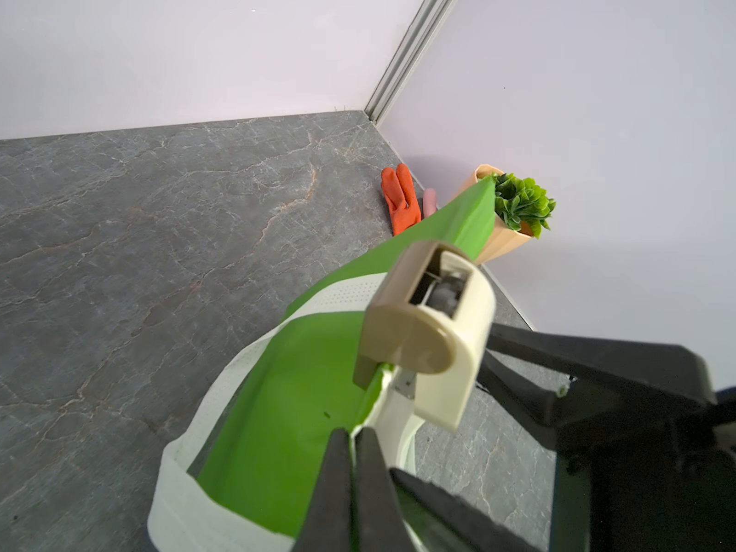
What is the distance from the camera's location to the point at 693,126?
43.6 cm

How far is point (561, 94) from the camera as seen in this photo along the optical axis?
500 millimetres

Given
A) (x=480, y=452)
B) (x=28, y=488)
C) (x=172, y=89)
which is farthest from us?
(x=480, y=452)

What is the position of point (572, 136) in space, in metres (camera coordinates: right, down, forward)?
(0.317, -0.204, 0.509)

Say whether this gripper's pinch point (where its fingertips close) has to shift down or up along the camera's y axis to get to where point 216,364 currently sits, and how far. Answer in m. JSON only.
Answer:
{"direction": "down", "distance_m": 0.031}

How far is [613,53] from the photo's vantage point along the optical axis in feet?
1.492

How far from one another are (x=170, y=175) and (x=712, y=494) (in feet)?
1.477

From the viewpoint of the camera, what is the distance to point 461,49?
55.1 centimetres

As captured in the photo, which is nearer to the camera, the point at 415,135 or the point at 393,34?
the point at 393,34

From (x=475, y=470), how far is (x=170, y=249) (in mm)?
428

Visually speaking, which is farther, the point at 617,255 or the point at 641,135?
the point at 617,255

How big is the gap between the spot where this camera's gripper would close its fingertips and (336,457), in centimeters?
1.6

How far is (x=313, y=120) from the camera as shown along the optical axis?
1.800 feet

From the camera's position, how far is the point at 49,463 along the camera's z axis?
0.666 feet

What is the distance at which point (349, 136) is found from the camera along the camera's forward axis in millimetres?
584

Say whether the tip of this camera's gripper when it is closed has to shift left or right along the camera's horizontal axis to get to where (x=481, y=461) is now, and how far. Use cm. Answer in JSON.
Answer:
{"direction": "right", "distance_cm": 14.8}

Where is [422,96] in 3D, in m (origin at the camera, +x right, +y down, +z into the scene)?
(0.103, -0.328, 0.610)

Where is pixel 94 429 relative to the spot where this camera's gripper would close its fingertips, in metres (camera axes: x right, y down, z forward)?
(-0.203, 0.061, 0.127)

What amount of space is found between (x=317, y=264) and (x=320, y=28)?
0.324 metres

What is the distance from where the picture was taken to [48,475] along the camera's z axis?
201 millimetres

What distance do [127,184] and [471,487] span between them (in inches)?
19.98

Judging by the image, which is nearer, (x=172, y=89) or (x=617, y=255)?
(x=172, y=89)

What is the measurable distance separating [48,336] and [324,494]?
0.975 ft

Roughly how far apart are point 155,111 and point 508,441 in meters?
0.609

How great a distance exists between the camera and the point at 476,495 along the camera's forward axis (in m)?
0.378

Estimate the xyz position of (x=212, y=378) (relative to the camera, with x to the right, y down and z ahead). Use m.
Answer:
(-0.147, 0.090, 0.282)

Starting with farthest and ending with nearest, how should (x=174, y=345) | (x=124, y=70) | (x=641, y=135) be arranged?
1. (x=641, y=135)
2. (x=124, y=70)
3. (x=174, y=345)
